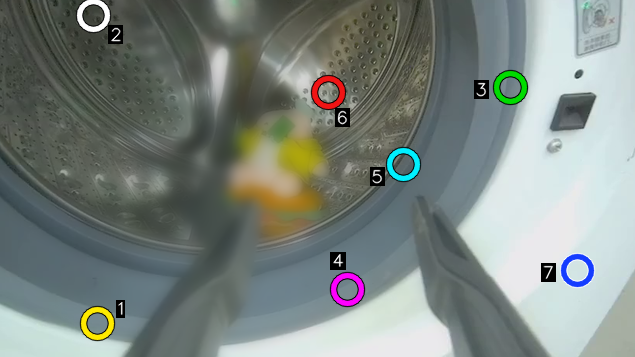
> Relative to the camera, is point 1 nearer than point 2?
Yes.
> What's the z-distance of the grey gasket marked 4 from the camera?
10.4 inches.
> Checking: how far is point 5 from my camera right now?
10.9 inches.
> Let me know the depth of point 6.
23.8 inches.
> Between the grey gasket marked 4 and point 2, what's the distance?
19.6 inches.
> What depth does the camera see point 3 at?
7.7 inches.
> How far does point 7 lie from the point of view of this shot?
10.2 inches.
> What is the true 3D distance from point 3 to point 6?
16.9 inches.
